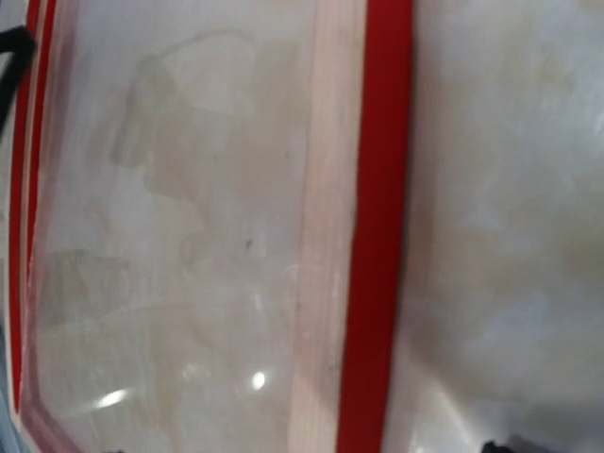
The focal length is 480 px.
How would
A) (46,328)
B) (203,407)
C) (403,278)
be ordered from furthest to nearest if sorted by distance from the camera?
(46,328) → (203,407) → (403,278)

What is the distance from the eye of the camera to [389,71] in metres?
0.11

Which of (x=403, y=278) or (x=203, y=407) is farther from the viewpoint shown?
(x=203, y=407)

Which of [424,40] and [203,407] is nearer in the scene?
[424,40]

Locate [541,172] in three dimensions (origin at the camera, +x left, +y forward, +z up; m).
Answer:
(-0.051, 0.095, 0.011)

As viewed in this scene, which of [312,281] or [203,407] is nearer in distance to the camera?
[312,281]

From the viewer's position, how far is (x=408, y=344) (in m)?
0.12

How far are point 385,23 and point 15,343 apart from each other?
0.36m

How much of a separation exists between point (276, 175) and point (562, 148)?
0.283ft

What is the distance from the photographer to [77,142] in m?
0.28

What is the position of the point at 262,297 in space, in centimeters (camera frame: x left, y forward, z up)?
(1.1, 15.6, -2.3)

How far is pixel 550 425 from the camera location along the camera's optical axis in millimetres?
90

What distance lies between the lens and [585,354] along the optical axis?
8.7 cm

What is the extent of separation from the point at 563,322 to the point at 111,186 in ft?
0.71

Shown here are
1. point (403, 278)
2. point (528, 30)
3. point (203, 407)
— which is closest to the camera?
point (528, 30)

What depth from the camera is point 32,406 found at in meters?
0.34

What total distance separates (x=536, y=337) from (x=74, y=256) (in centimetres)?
26.3

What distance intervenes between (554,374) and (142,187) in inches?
7.20

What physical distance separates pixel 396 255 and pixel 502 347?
34mm

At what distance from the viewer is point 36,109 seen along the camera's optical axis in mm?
337

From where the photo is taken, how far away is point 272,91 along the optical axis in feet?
0.51

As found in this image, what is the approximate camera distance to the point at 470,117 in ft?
0.35

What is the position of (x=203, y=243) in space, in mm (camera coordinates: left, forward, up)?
(35, 180, -6)
